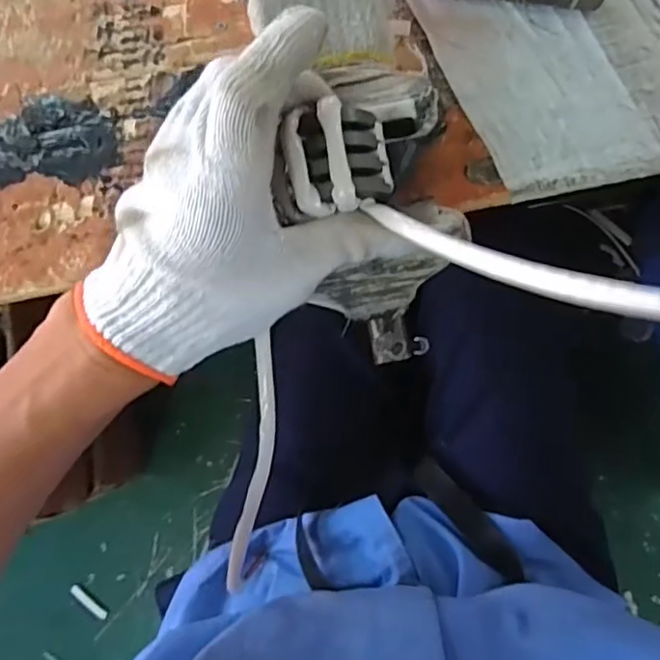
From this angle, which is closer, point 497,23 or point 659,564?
point 497,23

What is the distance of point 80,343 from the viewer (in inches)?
11.38

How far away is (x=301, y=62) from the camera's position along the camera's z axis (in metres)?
0.24

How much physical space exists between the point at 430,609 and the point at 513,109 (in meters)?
0.35

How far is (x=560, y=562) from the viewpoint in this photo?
1.606 ft

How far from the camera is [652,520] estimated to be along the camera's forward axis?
1.15m

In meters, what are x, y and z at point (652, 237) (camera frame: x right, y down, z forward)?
(0.654, -0.186, 1.116)

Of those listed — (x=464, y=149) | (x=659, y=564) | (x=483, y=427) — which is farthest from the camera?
(x=659, y=564)

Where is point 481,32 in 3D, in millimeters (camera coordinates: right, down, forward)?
(121, -237, 440)

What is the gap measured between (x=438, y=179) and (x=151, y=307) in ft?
0.79

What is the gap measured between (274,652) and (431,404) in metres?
0.24

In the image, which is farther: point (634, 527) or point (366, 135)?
point (634, 527)

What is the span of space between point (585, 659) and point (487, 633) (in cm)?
6.3

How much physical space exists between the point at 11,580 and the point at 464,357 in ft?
3.50

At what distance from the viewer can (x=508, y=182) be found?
0.42m

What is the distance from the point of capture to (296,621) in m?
0.40

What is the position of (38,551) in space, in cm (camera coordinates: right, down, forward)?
(-51.1, 38.8, 124.9)

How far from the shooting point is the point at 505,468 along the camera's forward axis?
51.9 cm

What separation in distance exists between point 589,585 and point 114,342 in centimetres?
41.2

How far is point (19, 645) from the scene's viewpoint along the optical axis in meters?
1.25

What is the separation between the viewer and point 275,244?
0.880 feet

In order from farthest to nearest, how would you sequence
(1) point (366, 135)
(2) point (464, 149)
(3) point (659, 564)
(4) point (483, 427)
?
(3) point (659, 564) → (4) point (483, 427) → (2) point (464, 149) → (1) point (366, 135)
